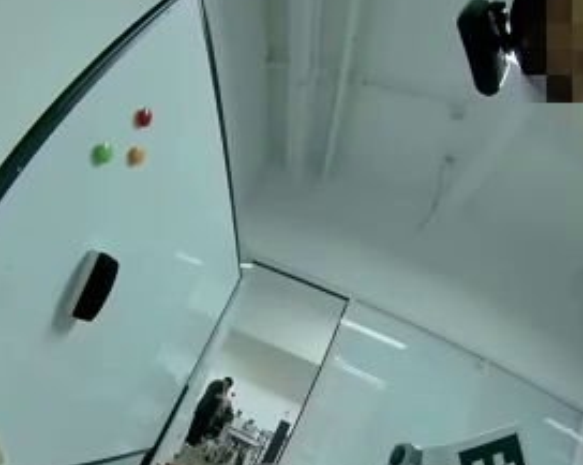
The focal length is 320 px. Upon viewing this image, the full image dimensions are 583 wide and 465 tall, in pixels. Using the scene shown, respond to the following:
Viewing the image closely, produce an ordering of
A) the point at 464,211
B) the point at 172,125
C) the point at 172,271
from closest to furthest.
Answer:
the point at 172,125
the point at 172,271
the point at 464,211

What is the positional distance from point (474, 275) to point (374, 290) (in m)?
0.893

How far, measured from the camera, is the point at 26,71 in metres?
0.693

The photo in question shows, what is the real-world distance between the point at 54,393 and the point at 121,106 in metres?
0.501

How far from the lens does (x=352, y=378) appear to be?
6.957 feet

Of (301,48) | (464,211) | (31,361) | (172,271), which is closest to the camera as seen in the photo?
(31,361)

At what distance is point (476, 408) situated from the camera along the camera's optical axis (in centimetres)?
210.4

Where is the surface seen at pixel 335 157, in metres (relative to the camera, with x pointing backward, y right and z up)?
(-2.897, 0.371, 0.627)

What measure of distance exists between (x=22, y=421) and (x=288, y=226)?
2.462 meters

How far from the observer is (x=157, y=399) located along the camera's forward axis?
3.129 feet

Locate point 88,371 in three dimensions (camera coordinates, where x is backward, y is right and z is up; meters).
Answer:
(-0.513, -0.399, -0.264)

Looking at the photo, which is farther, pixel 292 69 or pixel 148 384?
pixel 292 69

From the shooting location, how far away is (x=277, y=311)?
2.461 metres

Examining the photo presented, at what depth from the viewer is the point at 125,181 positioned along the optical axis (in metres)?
0.499

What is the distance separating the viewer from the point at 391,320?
7.806 feet

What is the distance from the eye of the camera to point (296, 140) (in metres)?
2.649

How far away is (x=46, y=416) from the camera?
39.7 cm

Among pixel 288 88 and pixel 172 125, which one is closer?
pixel 172 125

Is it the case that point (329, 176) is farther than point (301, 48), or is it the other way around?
point (329, 176)

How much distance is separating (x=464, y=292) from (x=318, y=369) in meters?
1.299

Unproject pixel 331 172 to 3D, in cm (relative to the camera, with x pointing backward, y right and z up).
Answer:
(-303.5, 34.9, 52.6)

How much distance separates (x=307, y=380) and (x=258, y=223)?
1.317m

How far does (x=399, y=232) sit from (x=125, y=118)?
2.583 metres
